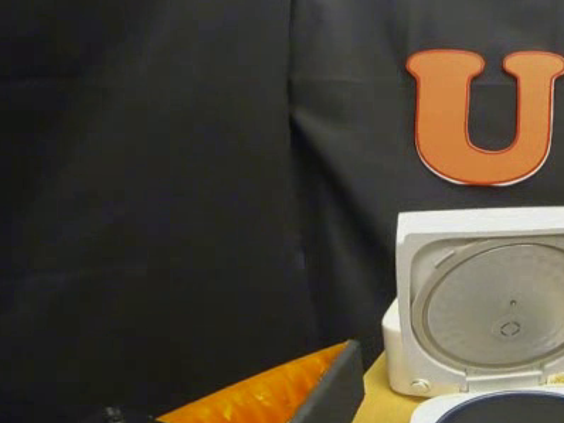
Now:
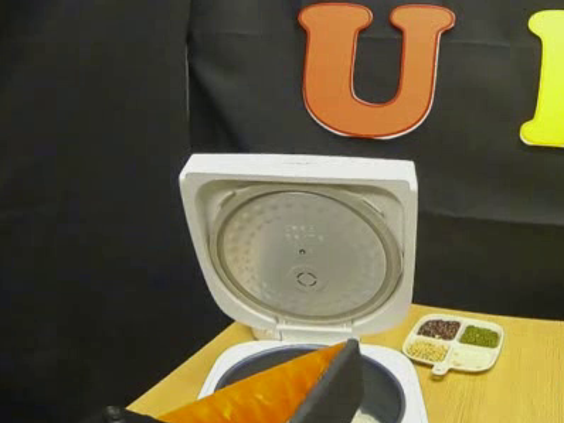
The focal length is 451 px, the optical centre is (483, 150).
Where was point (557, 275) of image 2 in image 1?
out of view
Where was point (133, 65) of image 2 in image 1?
[233, 112]
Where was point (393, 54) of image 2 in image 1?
[508, 101]
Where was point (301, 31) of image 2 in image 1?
[410, 79]
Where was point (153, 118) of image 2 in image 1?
[259, 169]
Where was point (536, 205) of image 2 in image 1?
out of view
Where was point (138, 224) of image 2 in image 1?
[244, 278]
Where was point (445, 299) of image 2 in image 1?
hidden
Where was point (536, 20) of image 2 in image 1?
out of view
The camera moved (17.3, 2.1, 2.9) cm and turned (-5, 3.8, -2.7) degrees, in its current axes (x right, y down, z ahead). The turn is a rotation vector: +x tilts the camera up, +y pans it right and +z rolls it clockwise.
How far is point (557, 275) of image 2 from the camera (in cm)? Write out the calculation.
Match in image 1: out of view, so can't triangulate
Depth ≈ 85.4 cm
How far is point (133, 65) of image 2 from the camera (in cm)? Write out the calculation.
Match in image 1: (233, 112)
Lens distortion: too large to triangulate
Depth ≈ 65.8 cm
